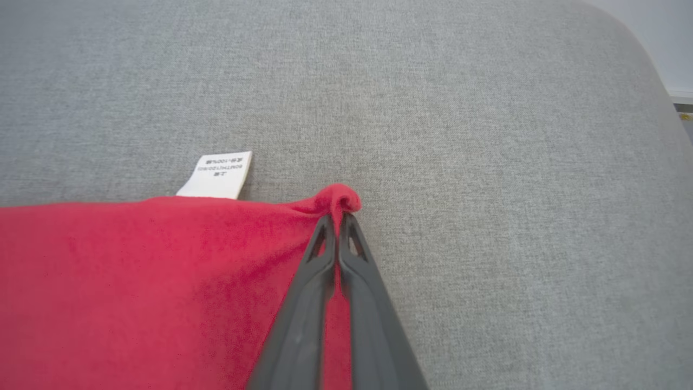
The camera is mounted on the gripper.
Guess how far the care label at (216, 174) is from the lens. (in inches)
Roughly 5.1 in.
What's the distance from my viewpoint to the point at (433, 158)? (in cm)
Roughly 14.3 cm.
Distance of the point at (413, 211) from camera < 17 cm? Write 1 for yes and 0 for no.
1
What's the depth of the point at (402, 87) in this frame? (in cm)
Roughly 15.6 cm.
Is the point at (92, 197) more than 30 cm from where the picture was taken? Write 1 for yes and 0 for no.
0
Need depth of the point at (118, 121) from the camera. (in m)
Roughly 0.138 m.
